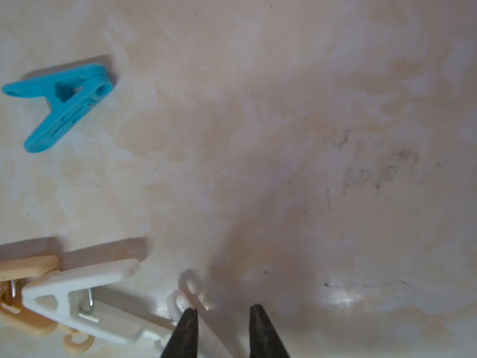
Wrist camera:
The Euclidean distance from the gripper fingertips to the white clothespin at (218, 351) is 1.6 cm.
